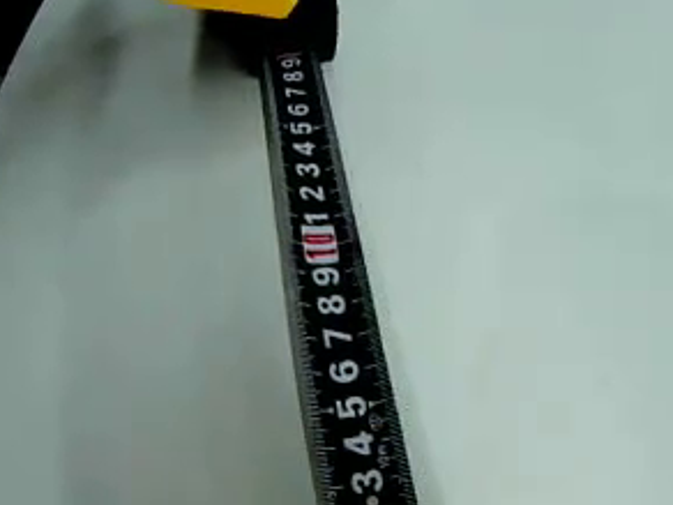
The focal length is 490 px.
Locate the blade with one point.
<337, 360>

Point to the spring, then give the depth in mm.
no spring in view

